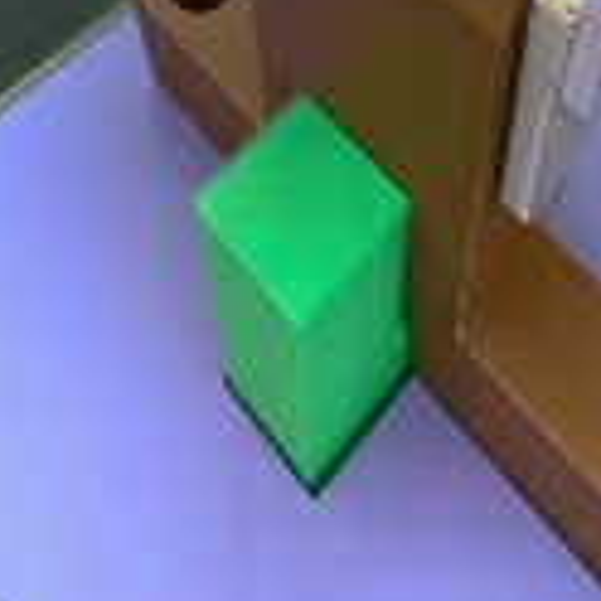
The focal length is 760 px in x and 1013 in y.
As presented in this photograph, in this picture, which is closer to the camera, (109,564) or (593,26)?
(593,26)

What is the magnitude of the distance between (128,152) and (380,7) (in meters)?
0.122

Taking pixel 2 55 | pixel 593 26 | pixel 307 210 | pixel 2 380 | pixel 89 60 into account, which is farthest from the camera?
pixel 2 55

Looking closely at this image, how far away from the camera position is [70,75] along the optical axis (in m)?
0.236

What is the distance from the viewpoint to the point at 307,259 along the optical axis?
0.140m

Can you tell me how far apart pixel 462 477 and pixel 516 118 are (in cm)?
8.2

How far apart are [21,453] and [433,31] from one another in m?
0.127

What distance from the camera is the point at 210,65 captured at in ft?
0.649

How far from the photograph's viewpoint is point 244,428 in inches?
7.35

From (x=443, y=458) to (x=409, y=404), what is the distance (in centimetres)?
1.3

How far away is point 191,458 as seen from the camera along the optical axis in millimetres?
184

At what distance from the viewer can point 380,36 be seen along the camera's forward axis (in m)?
0.123

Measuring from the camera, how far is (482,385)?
165 mm

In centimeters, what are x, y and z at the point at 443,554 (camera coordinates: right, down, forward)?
(3.2, 4.3, 17.3)

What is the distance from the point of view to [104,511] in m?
0.180

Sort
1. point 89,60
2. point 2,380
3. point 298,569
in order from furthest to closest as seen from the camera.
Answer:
point 89,60 → point 2,380 → point 298,569

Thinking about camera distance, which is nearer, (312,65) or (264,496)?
(312,65)

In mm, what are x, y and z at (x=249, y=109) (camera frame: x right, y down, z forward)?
(-13, -37, 191)

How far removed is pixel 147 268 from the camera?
20.6 cm

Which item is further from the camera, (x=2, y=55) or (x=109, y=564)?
(x=2, y=55)

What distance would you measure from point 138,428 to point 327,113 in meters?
0.076

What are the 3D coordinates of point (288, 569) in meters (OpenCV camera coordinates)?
(-0.002, 0.044, 0.173)

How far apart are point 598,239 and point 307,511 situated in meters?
0.097
